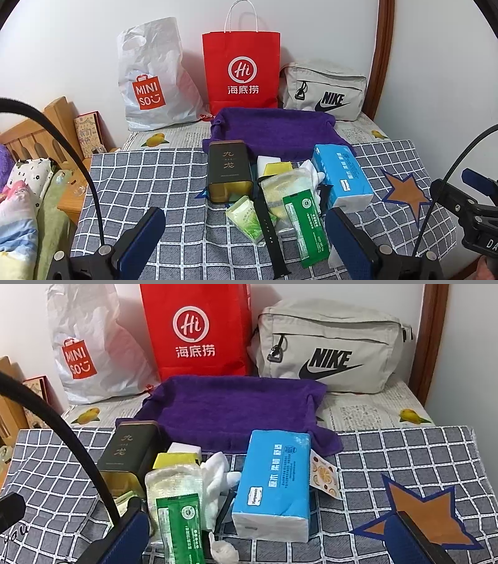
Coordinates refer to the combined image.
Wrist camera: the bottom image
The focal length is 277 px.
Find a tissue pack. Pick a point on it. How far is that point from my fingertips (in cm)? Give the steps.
Where the fingertips would meet: pixel (269, 508), depth ~ 12.9 cm
Tissue pack: pixel (275, 486), depth ~ 32.4 cm
Ahead = object depth - fingertip depth = 32.4 - 12.9 = 19.5 cm
Right of the fingertips ~ 0.9 cm
Down from the fingertips ~ 2.8 cm
Total distance = sqrt(ahead**2 + right**2 + down**2) = sqrt(19.5**2 + 0.9**2 + 2.8**2) = 19.7 cm
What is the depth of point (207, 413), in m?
0.550
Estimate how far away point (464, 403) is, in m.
0.568
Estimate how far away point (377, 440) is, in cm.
45.6
